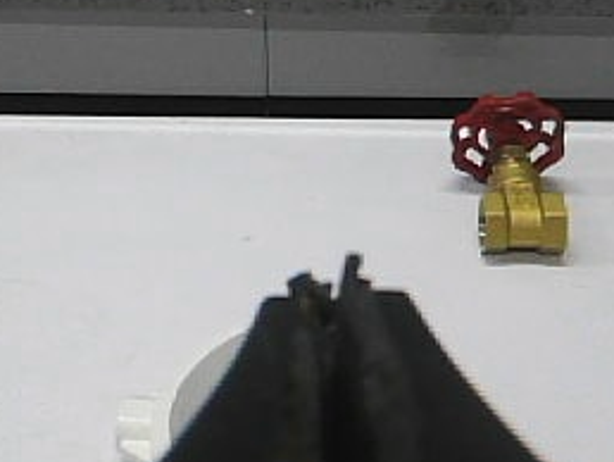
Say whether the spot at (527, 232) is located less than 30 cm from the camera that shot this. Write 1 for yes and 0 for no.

0

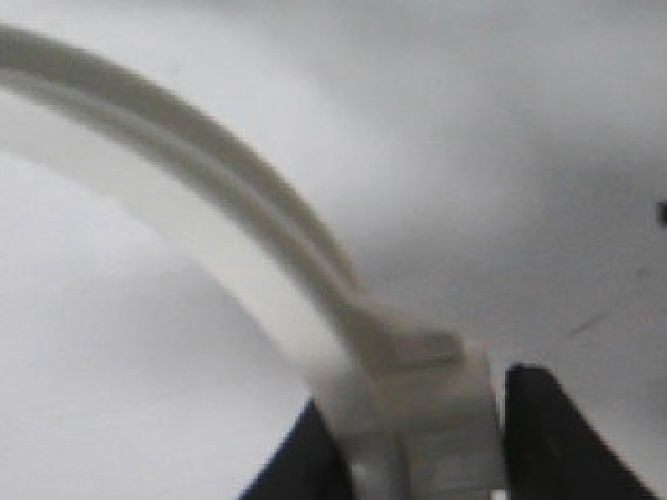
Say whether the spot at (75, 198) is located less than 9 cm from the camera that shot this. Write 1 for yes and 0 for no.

0

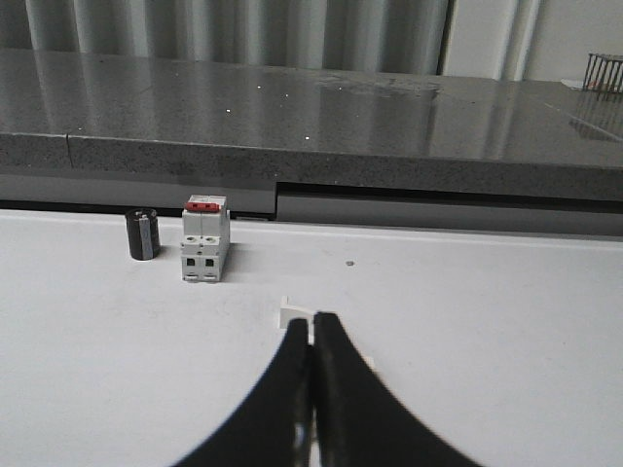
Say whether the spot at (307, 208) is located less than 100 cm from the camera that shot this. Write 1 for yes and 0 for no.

1

